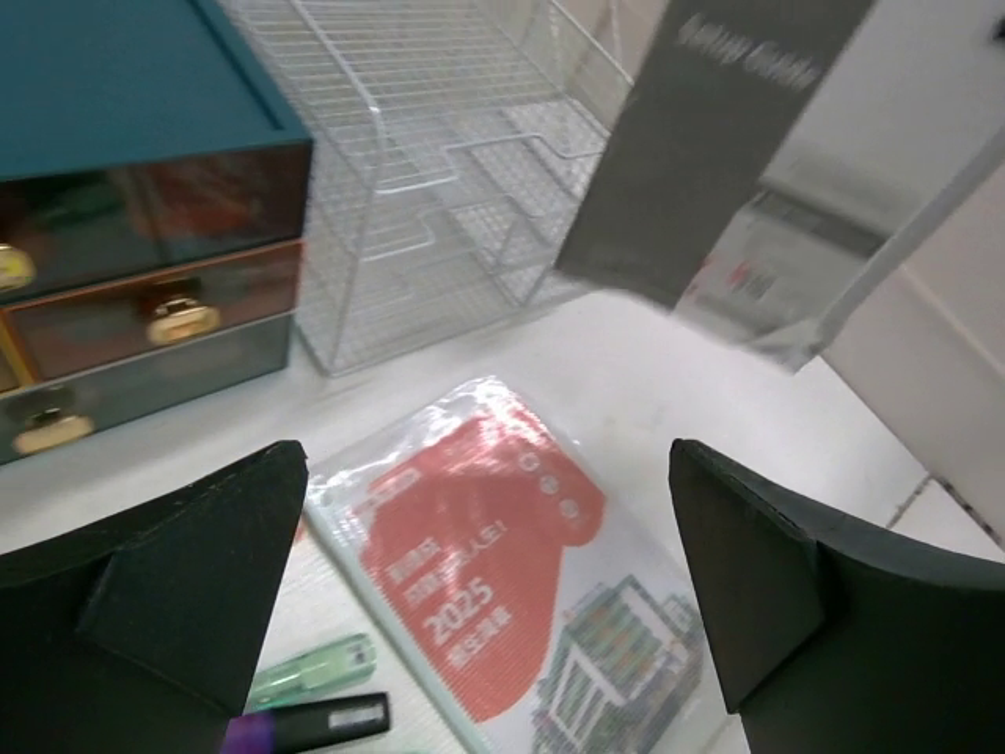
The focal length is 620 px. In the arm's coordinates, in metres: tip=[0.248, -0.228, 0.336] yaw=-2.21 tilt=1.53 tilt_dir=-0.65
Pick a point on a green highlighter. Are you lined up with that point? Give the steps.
Green highlighter: at (343, 663)
Going straight down, the gripper lands at: (335, 690)
Gap right in the image ≈ 0.002 m
Gap up in the image ≈ 0.015 m
Image right, in the arm's axes = (cos(yaw), sin(yaw)) = (cos(-2.21), sin(-2.21)) = (-0.597, -0.803)
Image up, in the arm's axes = (-sin(yaw), cos(yaw)) = (0.803, -0.597)
Move = gap right · image right + gap up · image up = 0.002 · (-0.597, -0.803) + 0.015 · (0.803, -0.597) = (0.011, -0.011) m
New position = tip + move = (0.248, -0.228) + (0.011, -0.011) = (0.259, -0.239) m
Distance to move = √(0.011² + (-0.011)²) = 0.016 m
Lined up (within 0.02 m)? 0.016 < 0.02, so yes
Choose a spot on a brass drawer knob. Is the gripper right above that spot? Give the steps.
Brass drawer knob: at (182, 318)
Going straight down, the gripper lands at: (335, 690)
Gap right in the image ≈ -0.130 m
Gap up in the image ≈ 0.171 m
Image right, in the arm's axes = (cos(yaw), sin(yaw)) = (cos(-2.21), sin(-2.21)) = (-0.597, -0.803)
Image up, in the arm's axes = (-sin(yaw), cos(yaw)) = (0.803, -0.597)
Move = gap right · image right + gap up · image up = -0.130 · (-0.597, -0.803) + 0.171 · (0.803, -0.597) = (0.215, 0.002) m
New position = tip + move = (0.248, -0.228) + (0.215, 0.002) = (0.463, -0.226) m
Distance to move = √(0.215² + 0.002²) = 0.215 m
Lined up (within 0.02 m)? 0.215 ≥ 0.02, so no
